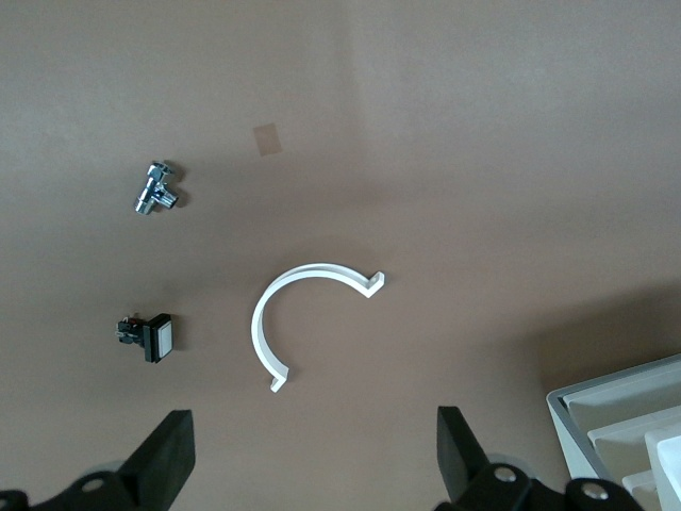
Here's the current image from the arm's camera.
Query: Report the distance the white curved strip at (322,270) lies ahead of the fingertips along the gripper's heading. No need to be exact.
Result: around 12 inches
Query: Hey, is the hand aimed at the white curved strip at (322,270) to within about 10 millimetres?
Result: no
